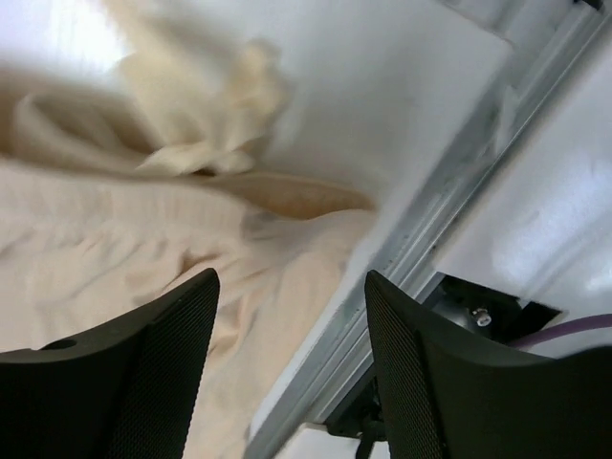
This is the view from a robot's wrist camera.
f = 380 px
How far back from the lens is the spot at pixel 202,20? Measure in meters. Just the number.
0.156
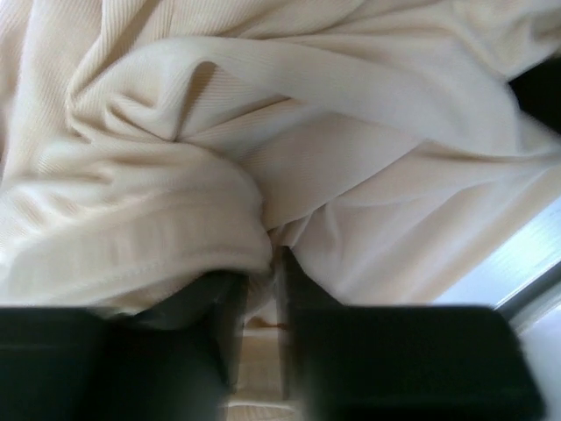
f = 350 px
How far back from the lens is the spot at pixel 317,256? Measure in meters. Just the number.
0.162
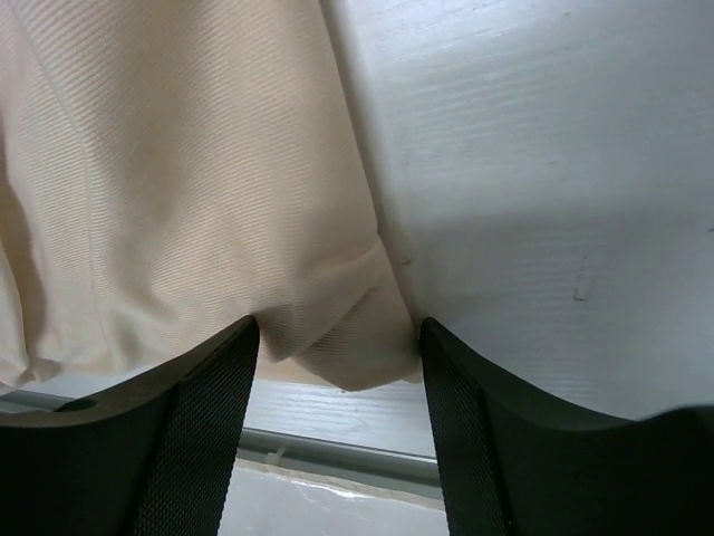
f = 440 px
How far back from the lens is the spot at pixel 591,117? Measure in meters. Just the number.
0.092
